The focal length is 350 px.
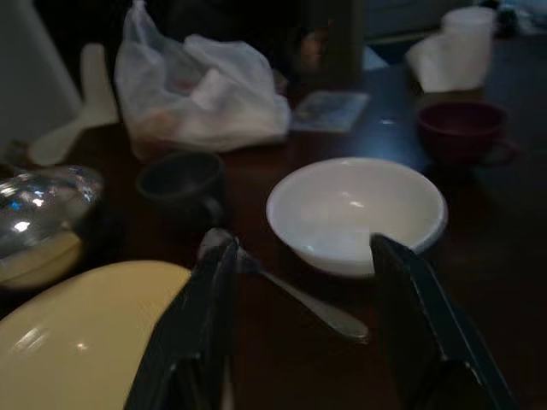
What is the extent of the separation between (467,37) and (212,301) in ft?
2.115

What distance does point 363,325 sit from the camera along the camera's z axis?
0.260m

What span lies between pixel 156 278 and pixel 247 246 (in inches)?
3.60

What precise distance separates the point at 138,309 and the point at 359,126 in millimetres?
407

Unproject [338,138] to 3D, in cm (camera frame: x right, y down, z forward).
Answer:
(9.4, -10.0, 52.2)

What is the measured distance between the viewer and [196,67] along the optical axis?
1.812 ft

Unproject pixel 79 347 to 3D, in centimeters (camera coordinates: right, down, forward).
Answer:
(-16.1, 11.6, 28.6)

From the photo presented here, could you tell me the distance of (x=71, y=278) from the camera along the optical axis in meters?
0.331

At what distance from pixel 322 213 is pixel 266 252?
0.071 meters

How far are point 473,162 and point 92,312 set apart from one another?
1.338 ft

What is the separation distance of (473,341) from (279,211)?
26.8 centimetres

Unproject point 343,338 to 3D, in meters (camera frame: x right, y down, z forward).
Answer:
(0.050, 0.098, 0.256)

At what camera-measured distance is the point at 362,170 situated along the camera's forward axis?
365mm

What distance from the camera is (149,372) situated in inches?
2.44

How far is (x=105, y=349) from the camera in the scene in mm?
282

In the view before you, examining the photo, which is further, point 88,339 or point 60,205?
point 60,205

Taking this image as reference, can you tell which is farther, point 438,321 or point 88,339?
point 88,339

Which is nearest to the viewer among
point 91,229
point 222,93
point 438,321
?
point 438,321

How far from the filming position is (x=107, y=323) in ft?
0.986

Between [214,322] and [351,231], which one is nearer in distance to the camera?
[214,322]

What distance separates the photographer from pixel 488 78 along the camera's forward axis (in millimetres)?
623

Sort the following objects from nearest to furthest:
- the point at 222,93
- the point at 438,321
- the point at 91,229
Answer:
1. the point at 438,321
2. the point at 91,229
3. the point at 222,93

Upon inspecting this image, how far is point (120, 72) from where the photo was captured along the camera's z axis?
0.506m
